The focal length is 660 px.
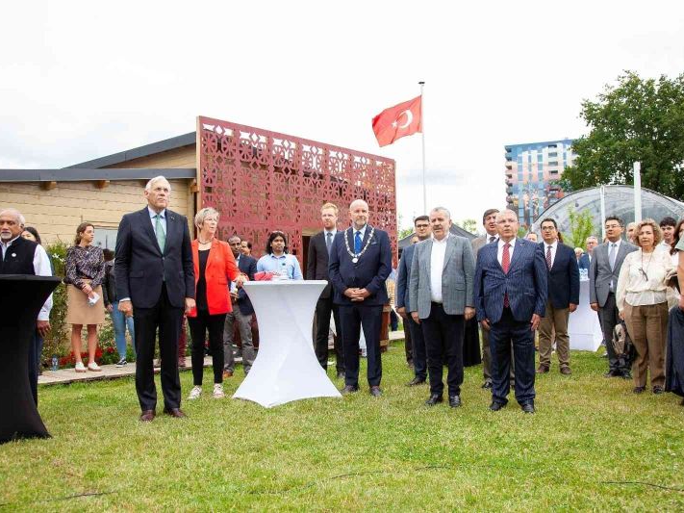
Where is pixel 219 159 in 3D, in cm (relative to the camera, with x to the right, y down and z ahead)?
(-218, -174, 1172)

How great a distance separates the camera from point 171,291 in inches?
231

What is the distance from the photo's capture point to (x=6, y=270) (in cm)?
574

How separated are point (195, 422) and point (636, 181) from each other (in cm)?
1024

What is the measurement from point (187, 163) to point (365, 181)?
388 centimetres

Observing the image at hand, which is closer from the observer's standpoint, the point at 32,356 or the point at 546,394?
the point at 32,356

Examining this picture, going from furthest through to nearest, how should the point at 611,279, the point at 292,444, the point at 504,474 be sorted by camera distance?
1. the point at 611,279
2. the point at 292,444
3. the point at 504,474

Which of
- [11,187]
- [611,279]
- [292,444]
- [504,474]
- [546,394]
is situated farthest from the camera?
[11,187]

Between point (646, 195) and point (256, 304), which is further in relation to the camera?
point (646, 195)

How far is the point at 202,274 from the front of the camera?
6.97 meters

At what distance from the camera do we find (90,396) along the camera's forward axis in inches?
289

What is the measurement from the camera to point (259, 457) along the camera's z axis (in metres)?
4.42

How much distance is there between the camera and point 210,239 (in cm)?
719

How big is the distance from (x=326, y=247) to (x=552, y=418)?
142 inches

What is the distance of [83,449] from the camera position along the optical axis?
4.73 metres

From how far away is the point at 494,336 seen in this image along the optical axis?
6213mm

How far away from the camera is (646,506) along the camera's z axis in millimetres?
3354

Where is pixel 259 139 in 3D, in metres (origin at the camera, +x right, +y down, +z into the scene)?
(-1.53, -2.16, 12.09)

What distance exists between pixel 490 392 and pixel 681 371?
199cm

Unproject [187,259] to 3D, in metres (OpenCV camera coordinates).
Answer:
(-1.45, 0.03, 6.16)

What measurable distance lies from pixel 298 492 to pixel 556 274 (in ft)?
19.8

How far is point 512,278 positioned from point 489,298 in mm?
307

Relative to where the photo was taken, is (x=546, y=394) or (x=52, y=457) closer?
(x=52, y=457)
